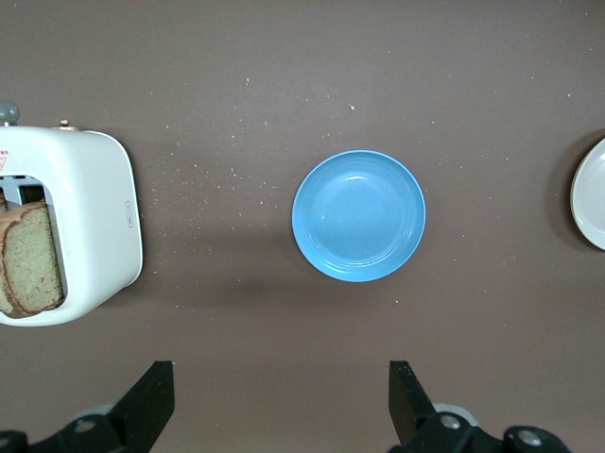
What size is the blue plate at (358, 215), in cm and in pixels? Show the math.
True size ≈ 19.7 cm
Opposite edges: (292, 216), (425, 216)
Size in pixels = 425 - 292 = 133 px
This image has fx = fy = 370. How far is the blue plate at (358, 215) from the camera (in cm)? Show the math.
Depth = focal length × true size / size in pixels = 370 × 19.7 / 133 = 54.8 cm
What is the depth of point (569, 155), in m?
0.56
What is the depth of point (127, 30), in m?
0.50
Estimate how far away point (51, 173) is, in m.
0.38
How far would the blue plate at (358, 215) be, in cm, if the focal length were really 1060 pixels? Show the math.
Depth = focal length × true size / size in pixels = 1060 × 19.7 / 133 = 157.0 cm
